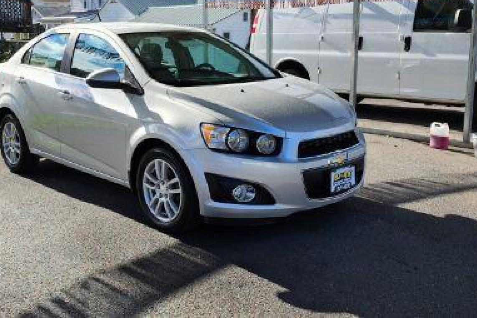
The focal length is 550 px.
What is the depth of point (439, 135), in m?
7.027
